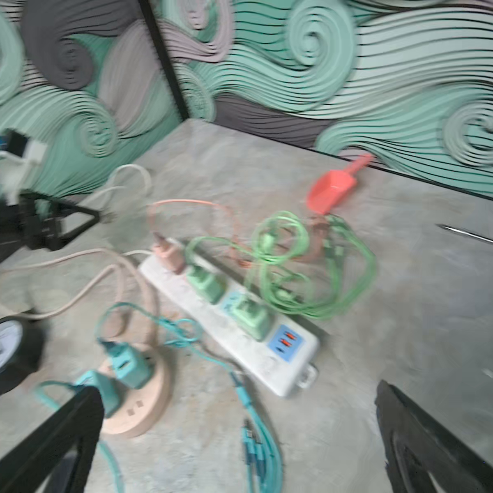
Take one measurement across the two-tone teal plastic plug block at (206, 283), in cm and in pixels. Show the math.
Real size ≈ 5.6 cm
Opposite edges: (189, 270), (222, 295)
Size in pixels = √((222 - 189)² + (295 - 270)²) = 41 px
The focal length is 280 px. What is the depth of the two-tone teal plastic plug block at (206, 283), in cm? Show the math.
Distance from the camera = focal length × real size / size in pixels = 280 × 5.6 / 41 = 38.2 cm
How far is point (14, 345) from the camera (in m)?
0.419
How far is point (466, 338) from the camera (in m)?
0.320
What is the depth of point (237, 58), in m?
0.619
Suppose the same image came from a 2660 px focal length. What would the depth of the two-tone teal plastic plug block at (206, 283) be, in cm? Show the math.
Distance from the camera = focal length × real size / size in pixels = 2660 × 5.6 / 41 = 363.3 cm
